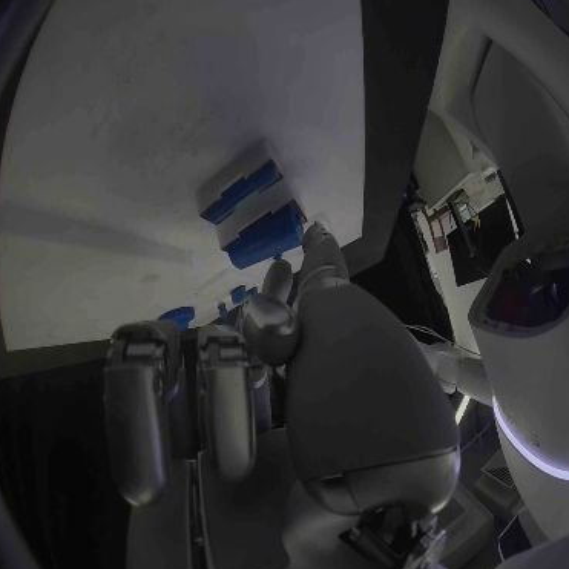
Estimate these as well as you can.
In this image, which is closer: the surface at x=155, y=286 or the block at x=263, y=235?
block at x=263, y=235
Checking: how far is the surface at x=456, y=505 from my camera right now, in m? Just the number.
1.253
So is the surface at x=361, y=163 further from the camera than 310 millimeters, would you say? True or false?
false
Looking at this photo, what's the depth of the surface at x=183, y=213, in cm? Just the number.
13.6
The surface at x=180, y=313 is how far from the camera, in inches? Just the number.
11.1
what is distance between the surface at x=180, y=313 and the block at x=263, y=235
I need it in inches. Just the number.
7.8
